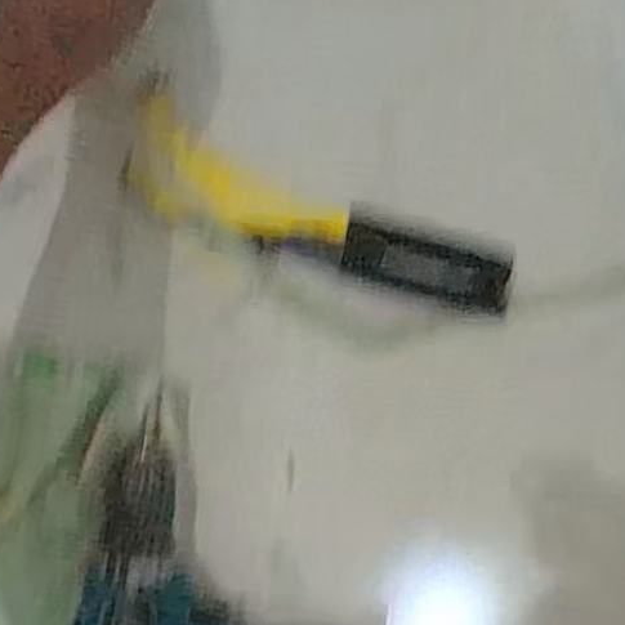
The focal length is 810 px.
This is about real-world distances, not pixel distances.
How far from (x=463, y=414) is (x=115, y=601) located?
0.245 metres

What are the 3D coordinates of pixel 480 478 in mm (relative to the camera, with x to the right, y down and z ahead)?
(111, 110, 535)

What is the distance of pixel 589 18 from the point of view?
0.548m

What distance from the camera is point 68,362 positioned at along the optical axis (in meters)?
0.468

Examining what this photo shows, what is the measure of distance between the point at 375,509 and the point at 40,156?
30.2cm

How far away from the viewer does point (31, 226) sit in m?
0.476

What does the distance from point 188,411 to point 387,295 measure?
144 mm

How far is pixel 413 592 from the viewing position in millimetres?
525

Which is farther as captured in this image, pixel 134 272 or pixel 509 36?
pixel 509 36

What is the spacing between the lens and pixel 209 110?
0.481m

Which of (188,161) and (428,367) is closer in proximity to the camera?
(188,161)

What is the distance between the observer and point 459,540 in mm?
533

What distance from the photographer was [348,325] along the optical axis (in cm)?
50.7

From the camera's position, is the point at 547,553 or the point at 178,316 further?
the point at 547,553

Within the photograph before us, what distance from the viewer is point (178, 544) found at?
0.490 m

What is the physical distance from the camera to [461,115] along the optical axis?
0.527 meters

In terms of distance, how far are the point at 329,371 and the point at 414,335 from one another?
59 mm

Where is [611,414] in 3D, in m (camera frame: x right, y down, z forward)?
(0.200, 0.068, 0.543)

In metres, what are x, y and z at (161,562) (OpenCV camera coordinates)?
(-0.086, 0.142, 0.450)

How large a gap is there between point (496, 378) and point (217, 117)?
242 mm

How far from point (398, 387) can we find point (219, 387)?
116mm
